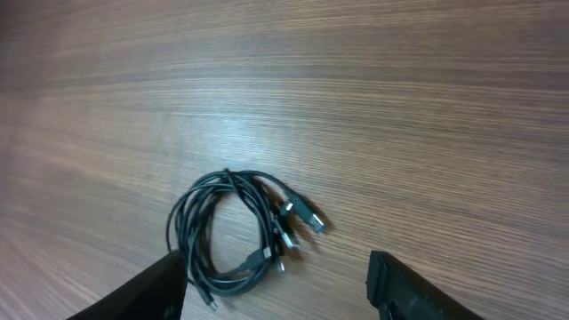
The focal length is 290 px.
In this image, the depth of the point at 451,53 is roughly 234 millimetres.
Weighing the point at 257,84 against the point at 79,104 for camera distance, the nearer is the point at 257,84.
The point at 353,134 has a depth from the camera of 255 millimetres.
